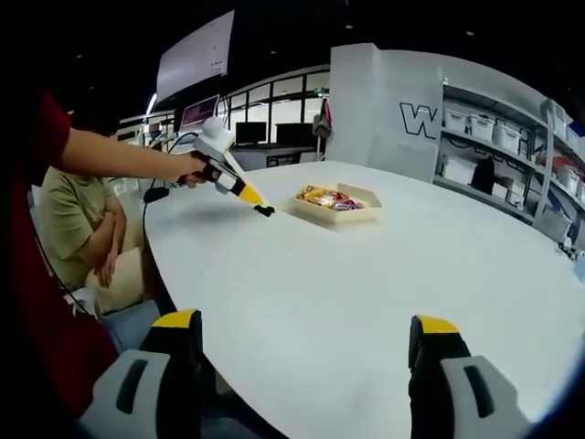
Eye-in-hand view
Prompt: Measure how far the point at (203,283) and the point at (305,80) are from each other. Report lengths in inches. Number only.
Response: 166

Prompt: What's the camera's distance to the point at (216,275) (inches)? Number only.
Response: 9

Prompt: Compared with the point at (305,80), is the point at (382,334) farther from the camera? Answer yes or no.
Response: no

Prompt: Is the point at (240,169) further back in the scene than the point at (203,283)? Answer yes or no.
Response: yes

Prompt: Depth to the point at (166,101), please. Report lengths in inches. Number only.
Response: 26

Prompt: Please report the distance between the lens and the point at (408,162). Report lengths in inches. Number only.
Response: 40

